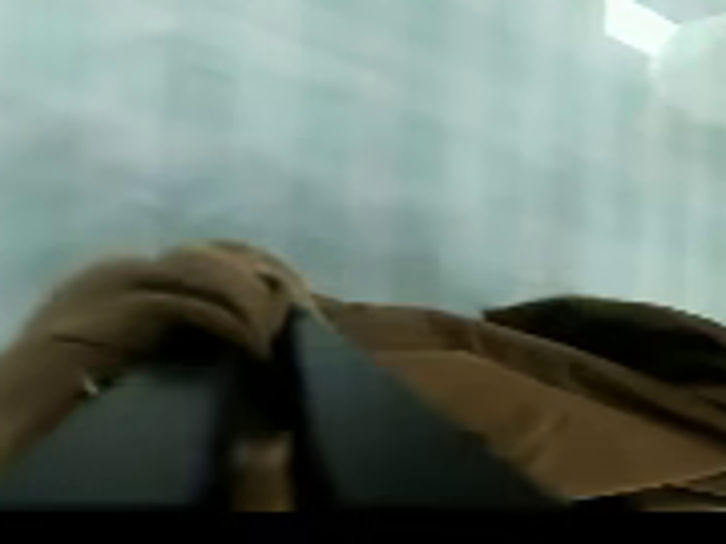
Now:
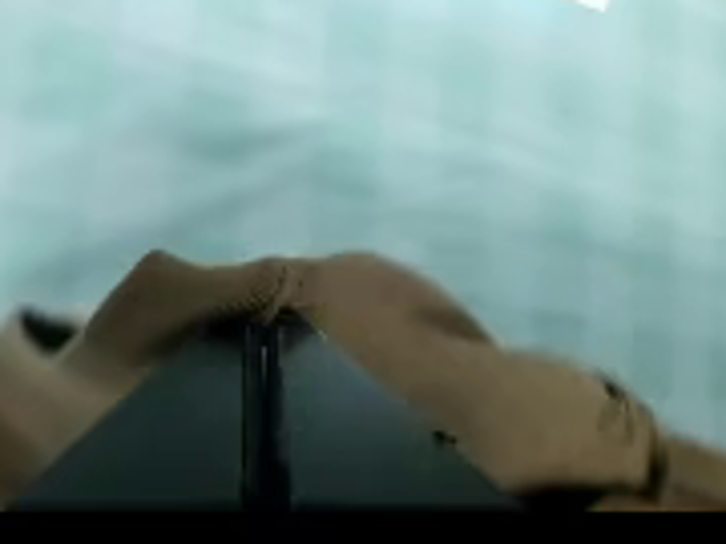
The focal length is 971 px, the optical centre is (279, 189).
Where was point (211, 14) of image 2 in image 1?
out of view
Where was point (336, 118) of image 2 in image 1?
[180, 35]
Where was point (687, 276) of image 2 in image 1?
[525, 212]
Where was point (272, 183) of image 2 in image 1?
[108, 110]
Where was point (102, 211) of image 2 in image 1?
out of view
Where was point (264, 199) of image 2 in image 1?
[98, 130]
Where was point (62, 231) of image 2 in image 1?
out of view
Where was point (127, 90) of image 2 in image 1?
out of view
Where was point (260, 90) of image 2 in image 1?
out of view
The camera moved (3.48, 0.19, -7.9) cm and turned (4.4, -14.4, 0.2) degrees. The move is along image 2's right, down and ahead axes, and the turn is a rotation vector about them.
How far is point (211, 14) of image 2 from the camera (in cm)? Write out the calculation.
Match in image 1: out of view, so can't triangulate
Depth by eye: about 49.0 cm
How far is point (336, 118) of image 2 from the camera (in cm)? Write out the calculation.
Match in image 1: (180, 35)
Lens distortion: small
Without the rotation = (180, 35) rotated by (-4.4, 14.4, -0.2) degrees = (425, 110)
Disparity in x = 425 - 336 = 89 px
Pixels from centre = 425 - 279 = 146 px
Depth = (focal length * move right - pixels from centre * move ahead) / disparity = (971 * 3.48 - 146 * (-7.9)) / 89 = (3379.08 - (-1153.4)) / 89 = 4532.48 / 89 = 50.9 cm
